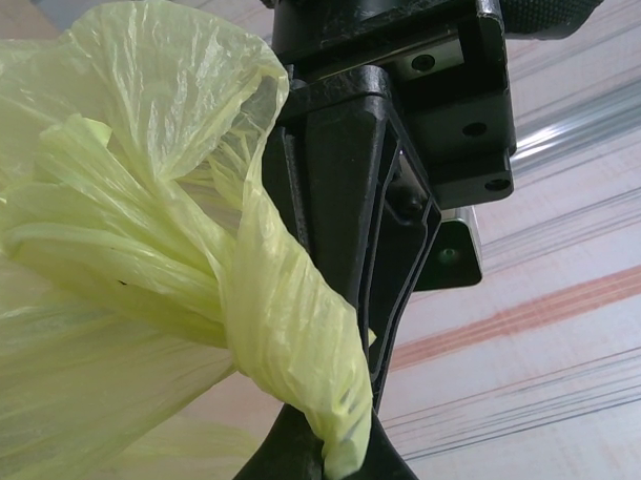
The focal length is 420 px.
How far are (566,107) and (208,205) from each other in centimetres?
79.2

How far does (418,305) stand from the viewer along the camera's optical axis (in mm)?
673

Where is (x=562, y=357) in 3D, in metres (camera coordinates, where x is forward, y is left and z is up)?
(0.540, -0.320, -0.155)

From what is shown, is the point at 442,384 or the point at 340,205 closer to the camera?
the point at 340,205

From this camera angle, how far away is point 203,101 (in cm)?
8.3

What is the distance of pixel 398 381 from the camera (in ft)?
2.00

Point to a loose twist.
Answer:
(225, 308)

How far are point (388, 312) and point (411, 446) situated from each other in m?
0.51

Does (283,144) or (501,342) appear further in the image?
(501,342)

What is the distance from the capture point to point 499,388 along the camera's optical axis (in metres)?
0.55

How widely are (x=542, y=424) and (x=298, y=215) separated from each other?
1.780ft

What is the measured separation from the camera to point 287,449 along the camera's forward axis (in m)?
0.06

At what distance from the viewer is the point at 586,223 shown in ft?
2.09

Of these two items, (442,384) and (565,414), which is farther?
(442,384)

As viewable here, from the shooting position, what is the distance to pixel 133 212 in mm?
82

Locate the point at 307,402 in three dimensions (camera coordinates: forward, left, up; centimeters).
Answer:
(6.7, 0.2, -2.7)

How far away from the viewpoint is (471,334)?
0.61 metres

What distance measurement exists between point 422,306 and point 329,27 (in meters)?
0.60
